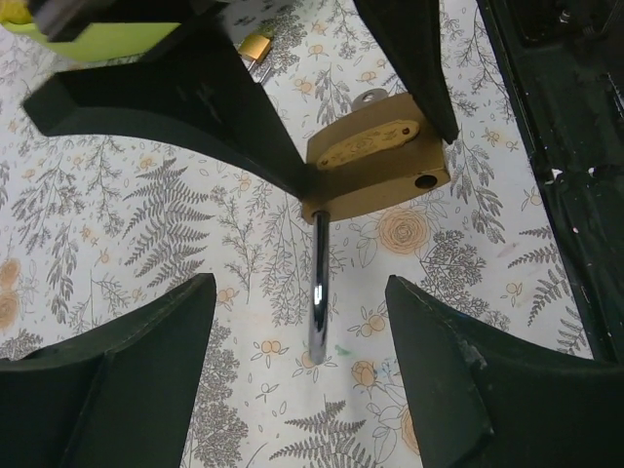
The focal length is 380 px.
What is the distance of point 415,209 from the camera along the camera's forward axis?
0.316 m

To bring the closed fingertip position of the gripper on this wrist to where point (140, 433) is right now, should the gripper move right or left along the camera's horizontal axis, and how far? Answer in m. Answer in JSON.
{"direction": "left", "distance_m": 0.034}

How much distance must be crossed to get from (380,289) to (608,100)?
238 millimetres

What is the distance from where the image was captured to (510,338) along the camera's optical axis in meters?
0.085

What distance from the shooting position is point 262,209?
35.3 cm

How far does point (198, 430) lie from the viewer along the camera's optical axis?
0.305 meters

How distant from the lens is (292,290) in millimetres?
322

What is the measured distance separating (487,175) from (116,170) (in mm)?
370

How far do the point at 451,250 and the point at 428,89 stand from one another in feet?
0.634

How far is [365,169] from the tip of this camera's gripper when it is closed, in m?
0.056

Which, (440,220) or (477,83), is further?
(477,83)

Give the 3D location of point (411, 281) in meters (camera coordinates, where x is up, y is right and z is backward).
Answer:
(-0.034, 0.084, -0.299)

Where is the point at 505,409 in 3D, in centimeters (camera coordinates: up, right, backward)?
(-2.9, 3.3, -6.3)

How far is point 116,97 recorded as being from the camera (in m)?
0.110

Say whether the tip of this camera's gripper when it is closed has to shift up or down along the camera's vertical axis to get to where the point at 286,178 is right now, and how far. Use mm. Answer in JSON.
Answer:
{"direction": "up", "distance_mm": 44}

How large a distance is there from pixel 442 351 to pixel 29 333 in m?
0.425

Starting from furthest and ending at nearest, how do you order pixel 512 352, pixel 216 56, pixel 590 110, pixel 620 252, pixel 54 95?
pixel 590 110 > pixel 620 252 > pixel 216 56 > pixel 54 95 > pixel 512 352

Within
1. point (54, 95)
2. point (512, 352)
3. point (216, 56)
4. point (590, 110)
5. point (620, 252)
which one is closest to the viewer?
point (512, 352)

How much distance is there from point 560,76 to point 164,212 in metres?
0.378

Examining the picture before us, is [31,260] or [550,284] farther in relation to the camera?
[31,260]

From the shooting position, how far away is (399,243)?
311 mm

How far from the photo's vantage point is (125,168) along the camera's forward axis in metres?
0.412

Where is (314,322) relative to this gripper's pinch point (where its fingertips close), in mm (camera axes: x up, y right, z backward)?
(-17, 5, -8)

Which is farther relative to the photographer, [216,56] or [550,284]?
[550,284]

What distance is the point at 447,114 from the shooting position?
14.3cm

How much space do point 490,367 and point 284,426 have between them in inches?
10.13

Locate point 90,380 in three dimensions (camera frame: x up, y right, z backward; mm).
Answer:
(-24, -36, -63)
